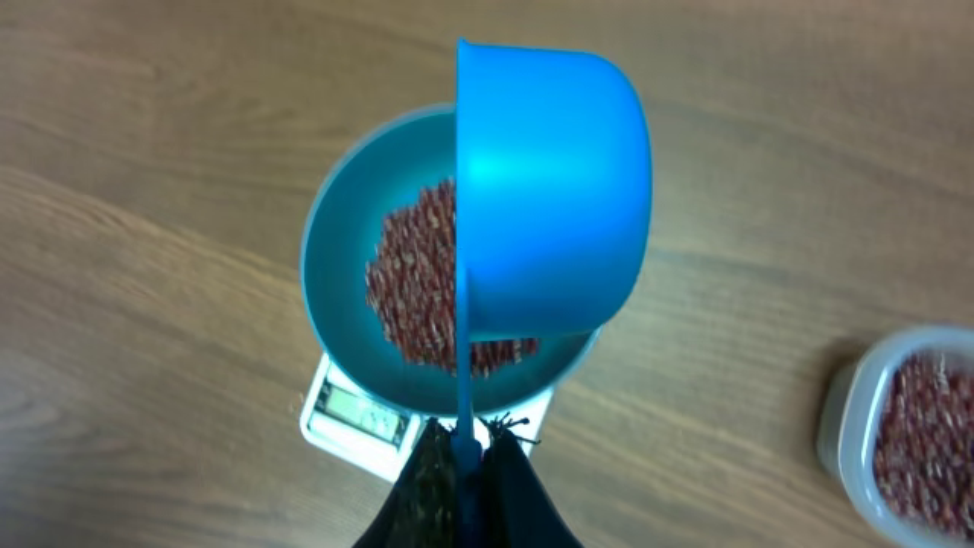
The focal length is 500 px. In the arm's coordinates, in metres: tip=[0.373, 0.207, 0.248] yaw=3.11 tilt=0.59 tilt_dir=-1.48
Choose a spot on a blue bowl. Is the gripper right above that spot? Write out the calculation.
Blue bowl: at (401, 160)
Where the gripper would land: (510, 387)
Gap right in the picture ≈ -0.067 m
Gap up in the picture ≈ 0.135 m
Picture right, in the arm's axes = (cos(yaw), sin(yaw)) = (cos(3.11), sin(3.11)) = (-1.000, 0.032)
Picture up, in the arm's axes = (-sin(yaw), cos(yaw)) = (-0.032, -1.000)
Move = gap right · picture right + gap up · picture up = -0.067 · (-1.000, 0.032) + 0.135 · (-0.032, -1.000) = (0.063, -0.137) m
New position = tip + move = (0.373, 0.207) + (0.063, -0.137) = (0.436, 0.070) m
Length of the move = √(0.063² + (-0.137)²) = 0.151 m
Lined up (within 0.02 m)? 0.151 ≥ 0.02, so no
